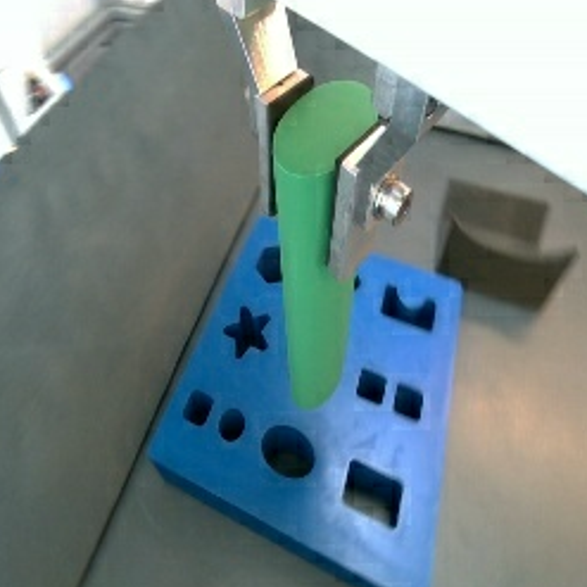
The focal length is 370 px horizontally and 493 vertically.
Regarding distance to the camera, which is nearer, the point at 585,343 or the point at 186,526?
the point at 186,526

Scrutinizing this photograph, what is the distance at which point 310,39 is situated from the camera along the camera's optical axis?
616 millimetres

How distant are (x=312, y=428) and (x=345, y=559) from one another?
78 millimetres

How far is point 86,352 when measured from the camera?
0.332 meters

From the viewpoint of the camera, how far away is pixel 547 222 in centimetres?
48.5

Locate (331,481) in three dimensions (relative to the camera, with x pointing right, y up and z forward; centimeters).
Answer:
(3.0, -11.1, 29.2)

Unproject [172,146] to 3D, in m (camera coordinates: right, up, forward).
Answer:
(-0.141, 0.128, 0.431)

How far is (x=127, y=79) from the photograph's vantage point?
402mm

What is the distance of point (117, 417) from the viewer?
342mm

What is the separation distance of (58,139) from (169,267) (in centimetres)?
13.6

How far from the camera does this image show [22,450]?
0.287m

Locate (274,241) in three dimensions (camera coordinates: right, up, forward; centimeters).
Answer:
(-2.1, 4.3, 41.4)

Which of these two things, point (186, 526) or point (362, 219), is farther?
point (186, 526)

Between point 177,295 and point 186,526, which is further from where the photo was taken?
point 177,295

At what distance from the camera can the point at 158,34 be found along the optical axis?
437 millimetres

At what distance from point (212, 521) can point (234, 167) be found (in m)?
0.325

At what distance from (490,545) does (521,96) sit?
1.096 ft

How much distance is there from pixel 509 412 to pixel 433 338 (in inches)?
3.98

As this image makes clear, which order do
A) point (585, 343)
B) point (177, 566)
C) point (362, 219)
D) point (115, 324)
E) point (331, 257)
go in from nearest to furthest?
point (362, 219) < point (331, 257) < point (177, 566) < point (115, 324) < point (585, 343)

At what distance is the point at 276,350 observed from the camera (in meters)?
0.349

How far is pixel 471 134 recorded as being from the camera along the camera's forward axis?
1.887ft

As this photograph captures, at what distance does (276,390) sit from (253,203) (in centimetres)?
24.7

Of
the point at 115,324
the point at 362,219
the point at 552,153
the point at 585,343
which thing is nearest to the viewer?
the point at 552,153
